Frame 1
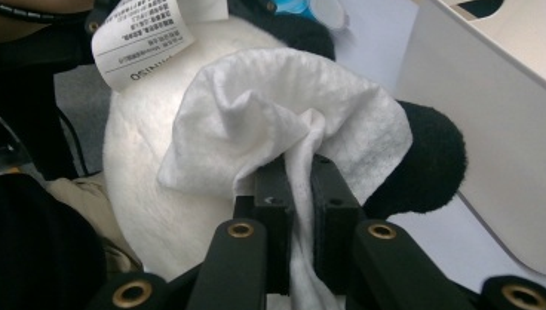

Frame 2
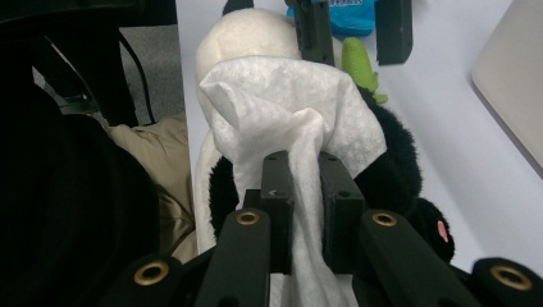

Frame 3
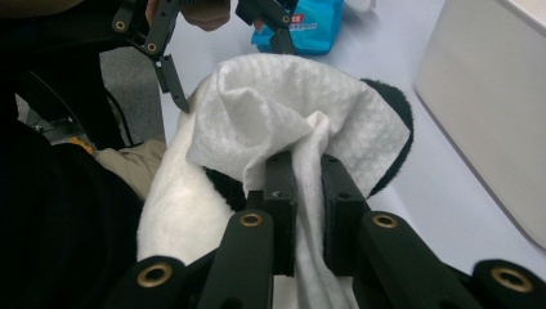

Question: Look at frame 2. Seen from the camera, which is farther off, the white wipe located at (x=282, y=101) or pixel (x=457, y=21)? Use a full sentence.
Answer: Of the two, the white wipe located at (x=282, y=101) and pixel (x=457, y=21), the farther is pixel (x=457, y=21).

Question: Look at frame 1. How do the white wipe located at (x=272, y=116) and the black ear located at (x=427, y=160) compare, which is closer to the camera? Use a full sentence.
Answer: Depth-wise, of the white wipe located at (x=272, y=116) and the black ear located at (x=427, y=160), the nearer is the white wipe.

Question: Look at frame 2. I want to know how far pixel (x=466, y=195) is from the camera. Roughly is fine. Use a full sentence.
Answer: Judging by eye, pixel (x=466, y=195) is 24 cm from the camera.

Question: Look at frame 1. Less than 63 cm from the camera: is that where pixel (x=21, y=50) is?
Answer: Yes.

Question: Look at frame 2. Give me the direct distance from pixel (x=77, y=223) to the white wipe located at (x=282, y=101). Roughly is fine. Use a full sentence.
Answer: Pixel (x=77, y=223) and the white wipe located at (x=282, y=101) are 27 cm apart.

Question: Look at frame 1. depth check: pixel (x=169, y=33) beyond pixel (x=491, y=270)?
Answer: No.

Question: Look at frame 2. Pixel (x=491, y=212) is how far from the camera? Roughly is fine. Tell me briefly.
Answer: The depth of pixel (x=491, y=212) is 23 cm.

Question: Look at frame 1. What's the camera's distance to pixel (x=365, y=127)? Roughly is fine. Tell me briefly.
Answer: The distance between the lens and pixel (x=365, y=127) is 11 cm.

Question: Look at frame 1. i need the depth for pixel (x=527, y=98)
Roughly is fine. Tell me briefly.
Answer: In camera coordinates, pixel (x=527, y=98) has a depth of 23 cm.

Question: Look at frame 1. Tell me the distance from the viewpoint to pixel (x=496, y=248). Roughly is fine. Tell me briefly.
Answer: Measured from the camera, pixel (x=496, y=248) is 29 cm away.

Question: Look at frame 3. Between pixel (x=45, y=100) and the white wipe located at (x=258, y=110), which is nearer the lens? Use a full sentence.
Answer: Comparing the white wipe located at (x=258, y=110) with pixel (x=45, y=100), the nearer to the camera is the white wipe located at (x=258, y=110).

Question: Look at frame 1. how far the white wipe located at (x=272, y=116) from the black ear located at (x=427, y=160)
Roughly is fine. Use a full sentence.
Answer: The vector from the white wipe located at (x=272, y=116) to the black ear located at (x=427, y=160) has a length of 7 cm.

